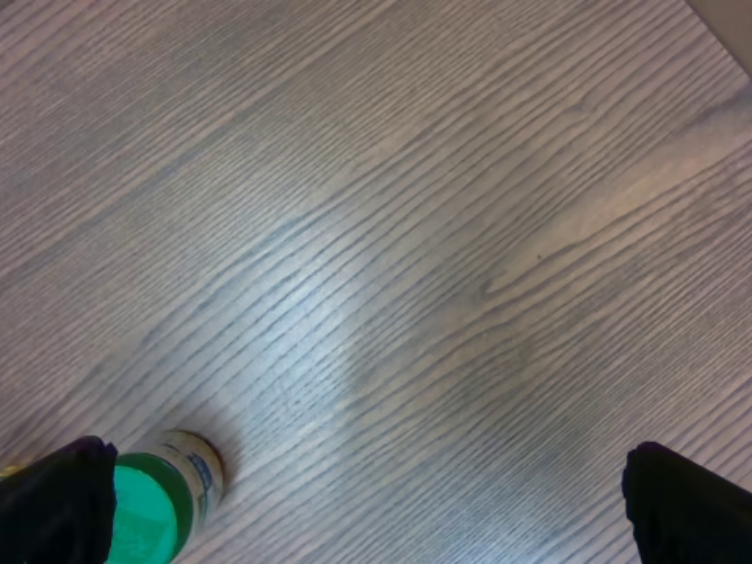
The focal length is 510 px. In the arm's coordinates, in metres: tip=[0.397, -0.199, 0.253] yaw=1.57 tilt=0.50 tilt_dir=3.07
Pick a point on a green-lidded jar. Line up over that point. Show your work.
Green-lidded jar: pixel (169, 475)
Where the gripper would land: (369, 357)
Error right in the picture ≈ -0.108 m
Error up in the picture ≈ -0.059 m
Picture right, in the arm's axes = (cos(yaw), sin(yaw)) = (cos(1.57), sin(1.57)) = (0.001, 1.000)
Picture up, in the arm's axes = (-sin(yaw), cos(yaw)) = (-1.000, 0.001)
Move = error right · picture right + error up · picture up = -0.108 · (0.001, 1.000) + (-0.059) · (-1.000, 0.001) = (0.059, -0.108) m
Target = tip + move = (0.397, -0.199) + (0.059, -0.108) = (0.456, -0.307) m
Distance to move = √(0.059² + (-0.108)²) = 0.123 m
Lined up before the move (within 0.02 m)? 0.123 ≥ 0.02, so no
